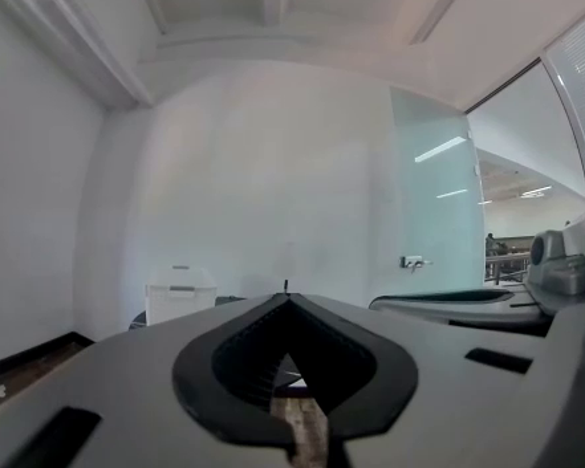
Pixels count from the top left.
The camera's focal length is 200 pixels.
- the basket at (x=178, y=300) depth from viewpoint: 60.9 cm.
- the point at (x=131, y=200) depth from viewpoint: 113.1 cm.
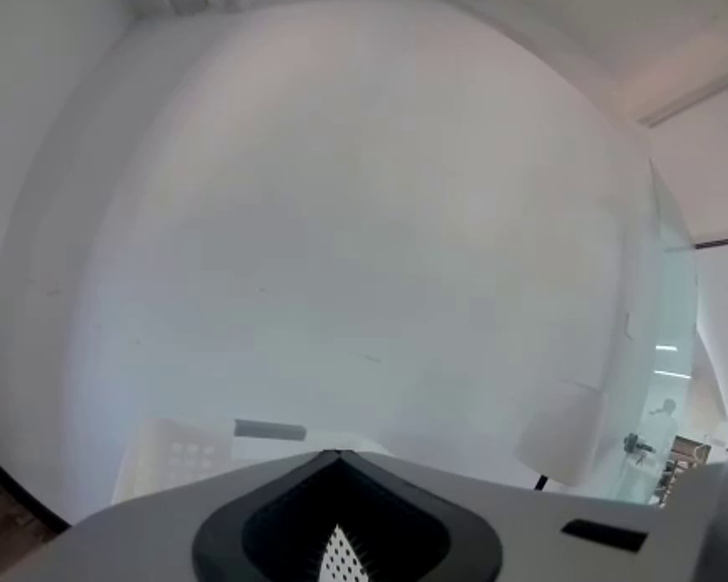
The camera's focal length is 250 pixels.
- the white wall at (x=352, y=233) depth from viewpoint: 56.6 cm.
- the point at (x=161, y=173) depth from viewpoint: 48.9 cm.
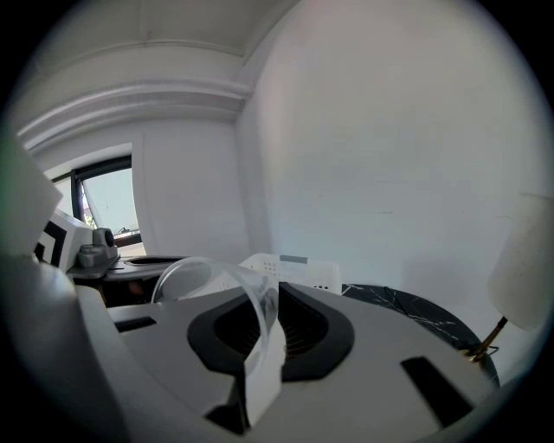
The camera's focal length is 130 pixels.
- the basket at (x=303, y=270) depth from viewpoint: 33.1 cm.
- the point at (x=184, y=218) depth from viewpoint: 104.3 cm.
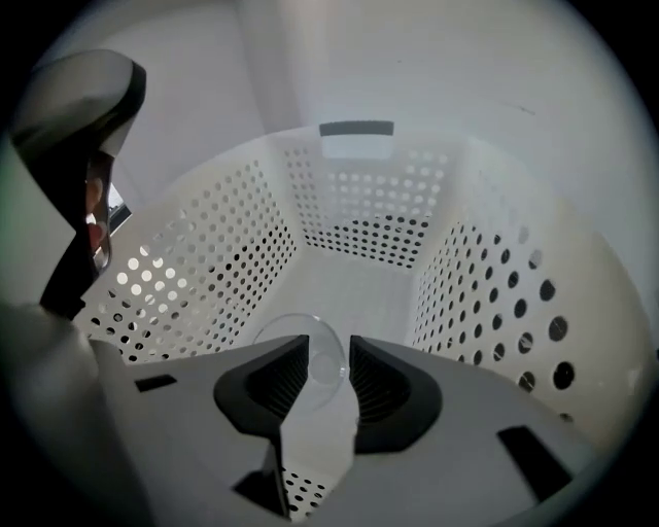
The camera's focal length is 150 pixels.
- the point at (x=265, y=146) depth from viewpoint: 16.2 cm.
- the point at (x=306, y=165) depth from viewpoint: 17.6 cm.
